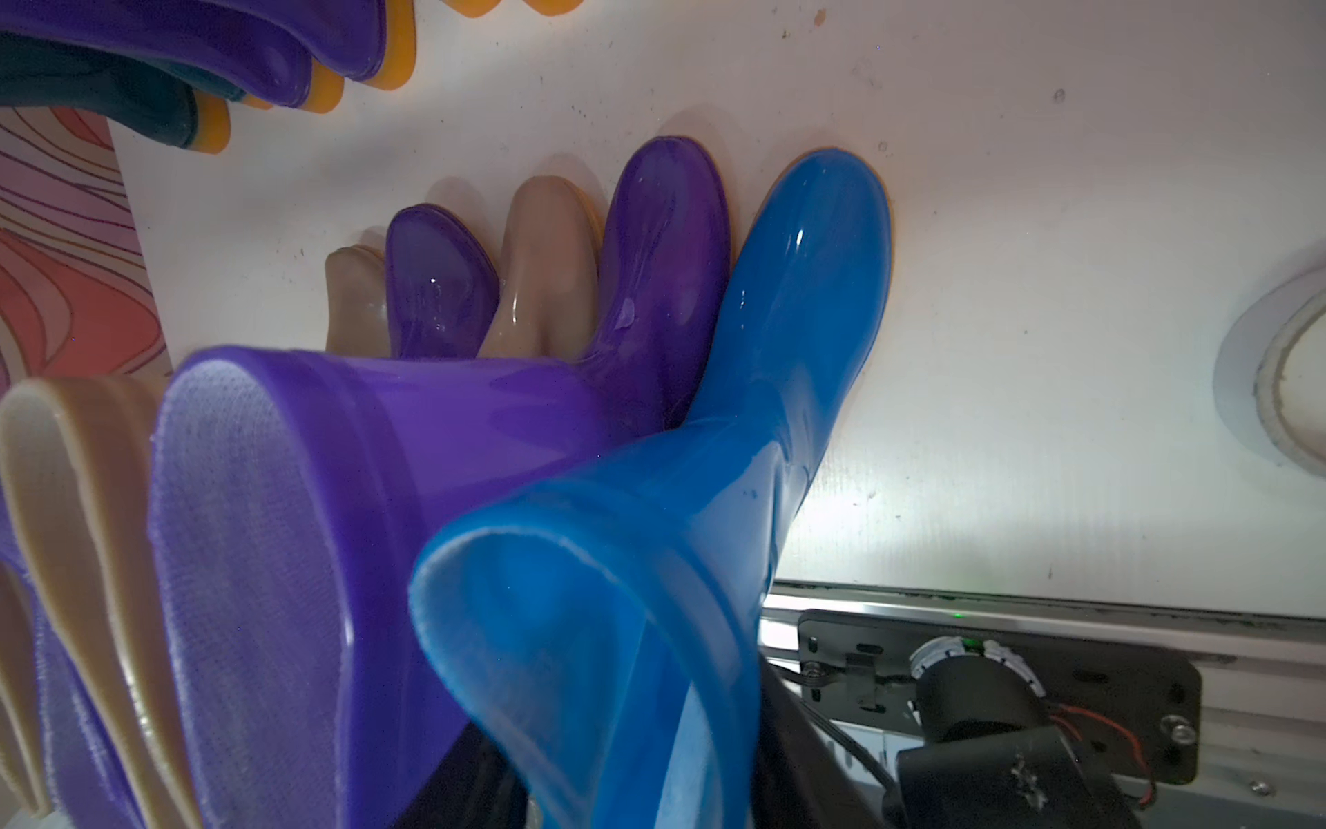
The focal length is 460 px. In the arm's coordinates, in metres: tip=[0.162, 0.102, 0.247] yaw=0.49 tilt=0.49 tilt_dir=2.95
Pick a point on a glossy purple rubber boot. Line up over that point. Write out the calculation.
Glossy purple rubber boot: at (320, 459)
Where the gripper would land: (779, 439)
Error right in the picture ≈ -0.050 m
Error up in the picture ≈ 0.045 m (measured in the arm's xy plane; from this camera angle, the point appears below the landing spot)
Picture right, in the arm's axes = (cos(yaw), sin(yaw)) = (cos(0.49), sin(0.49)) = (0.882, 0.471)
Picture up, in the arm's axes = (-sin(yaw), cos(yaw)) = (-0.471, 0.882)
Move = error right · picture right + error up · picture up = -0.050 · (0.882, 0.471) + 0.045 · (-0.471, 0.882) = (-0.065, 0.016) m
Target = tip + move = (0.162, 0.102) + (-0.065, 0.016) = (0.097, 0.118) m
Length of the move = √((-0.065)² + 0.016²) = 0.067 m
Already lined up (within 0.02 m)? 0.067 ≥ 0.02, so no
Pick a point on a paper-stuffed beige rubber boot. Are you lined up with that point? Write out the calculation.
Paper-stuffed beige rubber boot: at (90, 490)
Where the gripper would land: (779, 439)
Error right in the picture ≈ -0.131 m
Error up in the picture ≈ 0.029 m (measured in the arm's xy plane; from this camera angle, the point appears below the landing spot)
Picture right, in the arm's axes = (cos(yaw), sin(yaw)) = (cos(0.49), sin(0.49)) = (0.882, 0.471)
Picture up, in the arm's axes = (-sin(yaw), cos(yaw)) = (-0.471, 0.882)
Move = error right · picture right + error up · picture up = -0.131 · (0.882, 0.471) + 0.029 · (-0.471, 0.882) = (-0.129, -0.036) m
Target = tip + move = (0.162, 0.102) + (-0.129, -0.036) = (0.033, 0.066) m
Length of the move = √((-0.129)² + (-0.036)²) = 0.134 m
Lined up (within 0.02 m)? 0.134 ≥ 0.02, so no
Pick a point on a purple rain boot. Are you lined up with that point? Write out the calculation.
Purple rain boot: at (439, 266)
Where the gripper would land: (779, 439)
Error right in the picture ≈ -0.243 m
Error up in the picture ≈ 0.109 m
Picture right, in the arm's axes = (cos(yaw), sin(yaw)) = (cos(0.49), sin(0.49)) = (0.882, 0.471)
Picture up, in the arm's axes = (-sin(yaw), cos(yaw)) = (-0.471, 0.882)
Move = error right · picture right + error up · picture up = -0.243 · (0.882, 0.471) + 0.109 · (-0.471, 0.882) = (-0.266, -0.018) m
Target = tip + move = (0.162, 0.102) + (-0.266, -0.018) = (-0.104, 0.084) m
Length of the move = √((-0.266)² + (-0.018)²) = 0.267 m
Lined up (within 0.02 m)? 0.267 ≥ 0.02, so no
